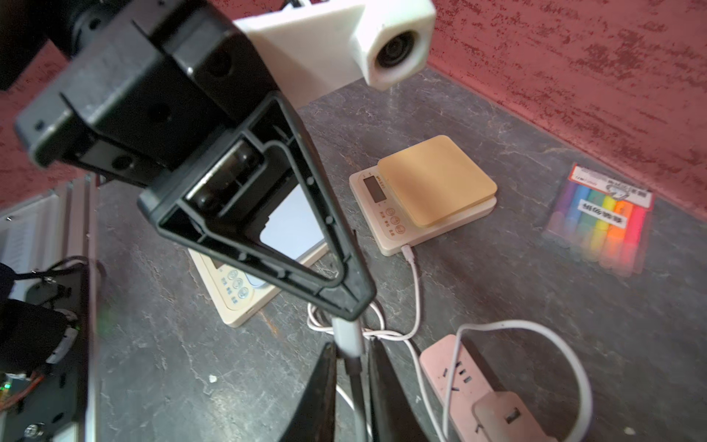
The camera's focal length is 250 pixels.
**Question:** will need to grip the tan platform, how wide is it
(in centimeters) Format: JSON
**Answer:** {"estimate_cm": 12.7}

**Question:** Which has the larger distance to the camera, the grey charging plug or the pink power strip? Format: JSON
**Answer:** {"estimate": "pink power strip"}

